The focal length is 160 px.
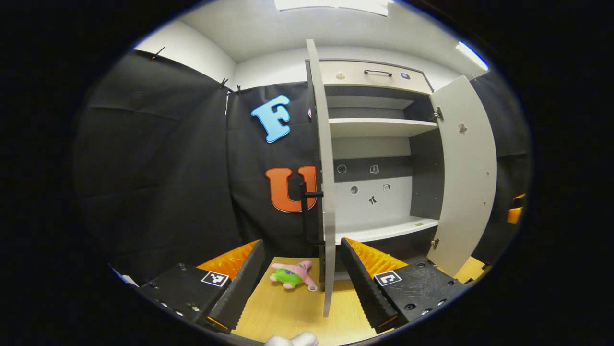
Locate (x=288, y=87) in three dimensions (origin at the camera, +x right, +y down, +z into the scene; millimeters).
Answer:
(-115, -696, 905)

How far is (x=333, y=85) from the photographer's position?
16.15 inches

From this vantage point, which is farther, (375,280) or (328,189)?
(328,189)

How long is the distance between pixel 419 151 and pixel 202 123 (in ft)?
3.728

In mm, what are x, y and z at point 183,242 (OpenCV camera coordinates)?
(-594, 371, 508)

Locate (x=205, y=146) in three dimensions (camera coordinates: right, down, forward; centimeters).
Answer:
(-55.8, -18.7, 71.8)

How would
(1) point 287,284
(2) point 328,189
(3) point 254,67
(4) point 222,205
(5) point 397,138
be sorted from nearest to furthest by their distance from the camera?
(2) point 328,189
(1) point 287,284
(5) point 397,138
(4) point 222,205
(3) point 254,67

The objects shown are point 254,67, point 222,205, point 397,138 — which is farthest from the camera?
point 254,67

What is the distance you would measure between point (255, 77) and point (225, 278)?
1745mm

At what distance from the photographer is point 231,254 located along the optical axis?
0.105 meters

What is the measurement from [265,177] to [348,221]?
55.3cm

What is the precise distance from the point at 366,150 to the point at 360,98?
27.4cm

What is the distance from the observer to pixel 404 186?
2.144 ft

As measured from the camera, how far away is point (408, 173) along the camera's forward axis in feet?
2.123

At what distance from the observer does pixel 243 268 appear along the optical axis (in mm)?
86

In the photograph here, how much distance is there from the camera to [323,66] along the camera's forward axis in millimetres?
376

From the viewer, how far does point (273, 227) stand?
90.5 cm

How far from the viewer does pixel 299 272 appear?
540mm

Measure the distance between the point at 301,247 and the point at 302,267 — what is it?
0.292 m

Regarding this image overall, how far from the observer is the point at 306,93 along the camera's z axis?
902 millimetres

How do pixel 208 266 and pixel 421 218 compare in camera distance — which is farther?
pixel 421 218

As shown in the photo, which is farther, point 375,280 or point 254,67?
point 254,67

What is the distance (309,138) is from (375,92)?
51.8 cm
